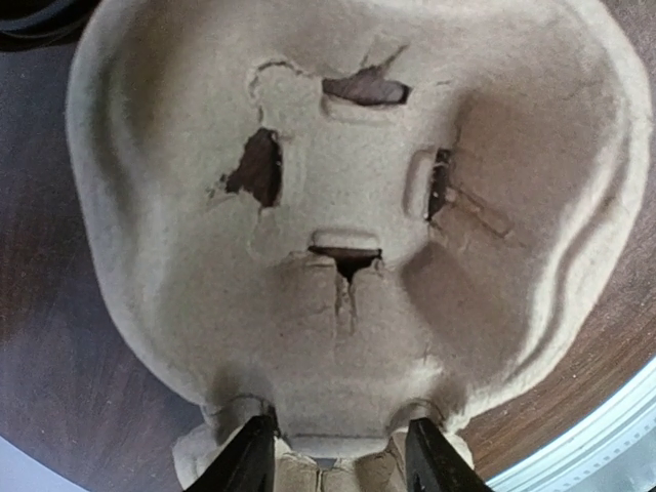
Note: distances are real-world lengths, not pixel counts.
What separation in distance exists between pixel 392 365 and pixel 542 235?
45 mm

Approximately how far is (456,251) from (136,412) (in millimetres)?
167

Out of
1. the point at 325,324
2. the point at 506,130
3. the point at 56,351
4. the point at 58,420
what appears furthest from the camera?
the point at 58,420

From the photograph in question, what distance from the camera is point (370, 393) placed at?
0.256ft

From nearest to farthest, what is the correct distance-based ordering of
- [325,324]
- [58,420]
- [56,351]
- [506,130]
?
[506,130], [325,324], [56,351], [58,420]

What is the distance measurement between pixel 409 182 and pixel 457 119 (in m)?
0.022

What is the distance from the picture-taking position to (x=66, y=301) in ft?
0.364

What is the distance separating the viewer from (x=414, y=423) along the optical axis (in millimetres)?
85

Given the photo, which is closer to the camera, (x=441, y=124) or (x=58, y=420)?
(x=441, y=124)

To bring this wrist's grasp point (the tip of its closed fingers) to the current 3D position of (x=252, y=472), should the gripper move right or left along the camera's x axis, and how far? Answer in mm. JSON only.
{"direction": "left", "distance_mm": 21}

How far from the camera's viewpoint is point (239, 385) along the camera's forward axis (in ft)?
0.259

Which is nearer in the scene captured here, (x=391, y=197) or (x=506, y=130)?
(x=506, y=130)

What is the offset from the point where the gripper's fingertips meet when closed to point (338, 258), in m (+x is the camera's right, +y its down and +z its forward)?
(-0.001, -0.052, 0.010)

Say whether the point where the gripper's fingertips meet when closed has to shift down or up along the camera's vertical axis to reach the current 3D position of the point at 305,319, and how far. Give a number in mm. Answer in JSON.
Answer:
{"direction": "up", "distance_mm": 37}

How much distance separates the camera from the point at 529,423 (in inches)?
6.26

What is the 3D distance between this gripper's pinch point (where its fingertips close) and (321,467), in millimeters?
79

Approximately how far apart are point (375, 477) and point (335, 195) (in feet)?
0.442

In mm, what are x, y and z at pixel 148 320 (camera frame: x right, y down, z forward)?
(-39, 13, 62)

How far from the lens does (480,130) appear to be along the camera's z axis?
2.88 inches

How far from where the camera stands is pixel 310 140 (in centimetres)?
8.7

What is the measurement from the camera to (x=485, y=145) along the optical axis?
72 millimetres

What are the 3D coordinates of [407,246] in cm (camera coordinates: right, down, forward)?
(2.1, -0.3, 10.2)

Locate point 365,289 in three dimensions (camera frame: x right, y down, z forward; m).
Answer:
(0.008, 0.009, 0.095)

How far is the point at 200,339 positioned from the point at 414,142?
0.074 metres

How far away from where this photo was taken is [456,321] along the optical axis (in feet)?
0.271

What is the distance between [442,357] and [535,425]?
0.140 meters

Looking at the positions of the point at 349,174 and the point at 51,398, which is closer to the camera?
the point at 349,174
